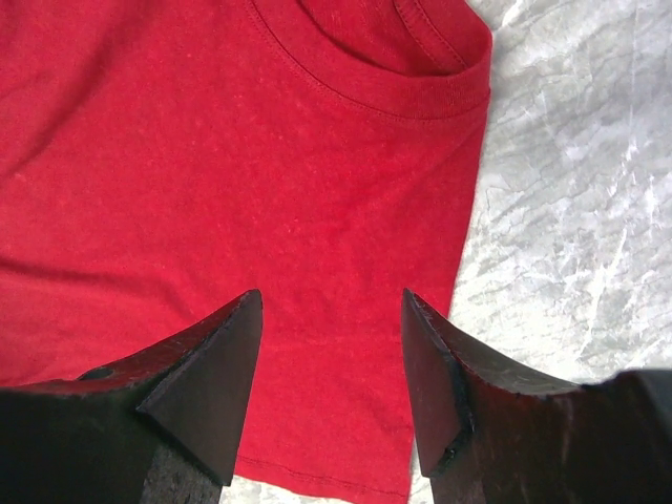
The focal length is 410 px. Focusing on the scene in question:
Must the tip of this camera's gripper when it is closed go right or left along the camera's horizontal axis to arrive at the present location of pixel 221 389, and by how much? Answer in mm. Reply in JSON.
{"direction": "left", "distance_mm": 25}

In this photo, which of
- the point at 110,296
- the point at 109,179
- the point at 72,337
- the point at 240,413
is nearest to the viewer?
the point at 240,413

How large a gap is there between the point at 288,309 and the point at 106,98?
0.17m

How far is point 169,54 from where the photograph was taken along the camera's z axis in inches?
8.82

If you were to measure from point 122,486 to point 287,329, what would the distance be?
219mm

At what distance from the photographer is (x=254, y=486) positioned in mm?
364

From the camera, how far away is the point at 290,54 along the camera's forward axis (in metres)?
0.21

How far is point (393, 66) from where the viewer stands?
201 millimetres

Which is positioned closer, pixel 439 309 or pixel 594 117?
pixel 594 117

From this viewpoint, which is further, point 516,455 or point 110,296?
point 110,296

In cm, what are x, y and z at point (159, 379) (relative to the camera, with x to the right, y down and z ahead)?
(-3.3, 2.3, 7.2)

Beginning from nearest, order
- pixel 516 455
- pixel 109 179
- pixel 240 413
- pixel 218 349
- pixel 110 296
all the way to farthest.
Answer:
1. pixel 516 455
2. pixel 218 349
3. pixel 240 413
4. pixel 109 179
5. pixel 110 296

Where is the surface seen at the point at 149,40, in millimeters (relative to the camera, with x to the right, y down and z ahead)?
(-106, -114, 223)

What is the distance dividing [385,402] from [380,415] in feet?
0.04

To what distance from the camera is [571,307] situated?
0.23 meters

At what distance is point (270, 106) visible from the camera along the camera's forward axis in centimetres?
22.4

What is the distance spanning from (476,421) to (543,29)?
18.7 centimetres

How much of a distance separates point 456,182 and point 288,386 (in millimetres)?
191

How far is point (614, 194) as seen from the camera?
205mm

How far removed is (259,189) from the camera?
245mm

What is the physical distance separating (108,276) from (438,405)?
28.4 cm

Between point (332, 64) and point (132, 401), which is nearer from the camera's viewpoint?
point (132, 401)

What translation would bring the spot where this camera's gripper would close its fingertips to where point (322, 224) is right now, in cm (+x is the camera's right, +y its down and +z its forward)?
(-0.7, -3.4, 9.6)

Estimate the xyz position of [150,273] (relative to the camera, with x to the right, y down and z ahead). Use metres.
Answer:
(-0.136, 0.017, 0.287)

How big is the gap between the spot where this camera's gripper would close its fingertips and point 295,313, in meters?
0.13

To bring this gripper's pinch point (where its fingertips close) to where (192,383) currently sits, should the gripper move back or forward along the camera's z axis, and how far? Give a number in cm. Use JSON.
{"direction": "back", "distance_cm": 6.5}

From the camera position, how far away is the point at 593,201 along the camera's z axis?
20.8 cm
